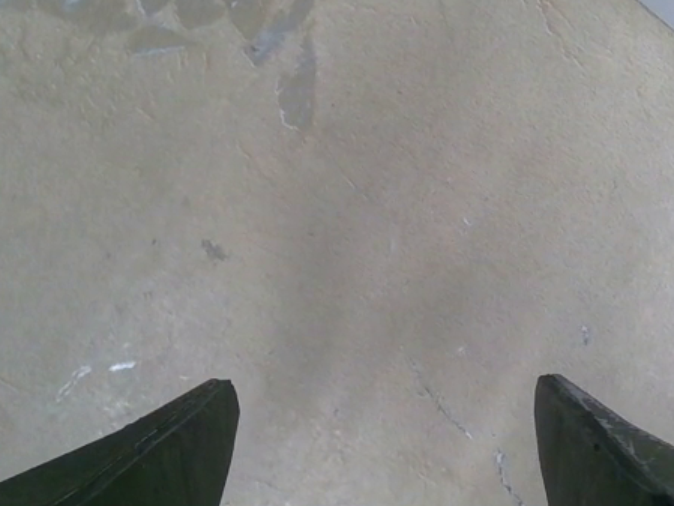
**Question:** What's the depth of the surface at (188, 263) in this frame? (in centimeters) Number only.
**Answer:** 23.9

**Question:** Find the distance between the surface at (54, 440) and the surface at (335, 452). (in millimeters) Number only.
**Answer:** 101

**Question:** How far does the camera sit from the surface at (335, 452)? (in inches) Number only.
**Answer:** 9.1

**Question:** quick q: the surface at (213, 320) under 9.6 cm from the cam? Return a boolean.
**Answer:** false

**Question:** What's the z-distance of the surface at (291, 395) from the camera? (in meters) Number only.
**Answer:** 0.233

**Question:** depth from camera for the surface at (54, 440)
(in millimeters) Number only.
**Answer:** 242

